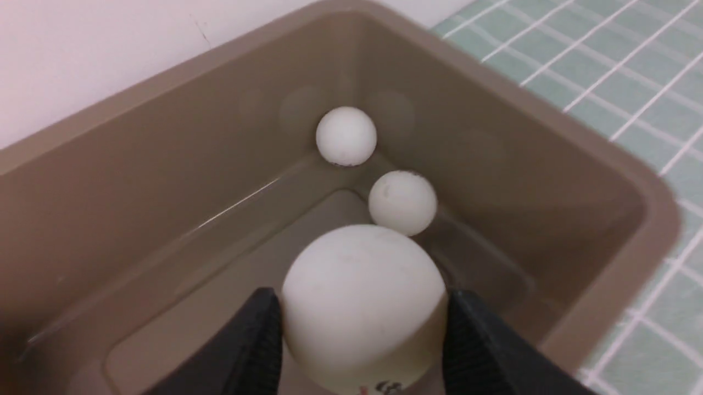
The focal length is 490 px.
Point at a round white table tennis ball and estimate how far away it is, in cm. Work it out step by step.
Pixel: (364, 292)
Edge pixels: (283, 314), (446, 303)
Apparent size = √((446 - 283)² + (314 - 303)²) = 163 px
Real size ≈ 3.7 cm
Distance from the camera = focal length · real size / apparent size = 490 · 3.7 / 163 = 11.1 cm
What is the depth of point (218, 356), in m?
0.086
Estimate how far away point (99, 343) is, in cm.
28.1
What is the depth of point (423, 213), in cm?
29.7
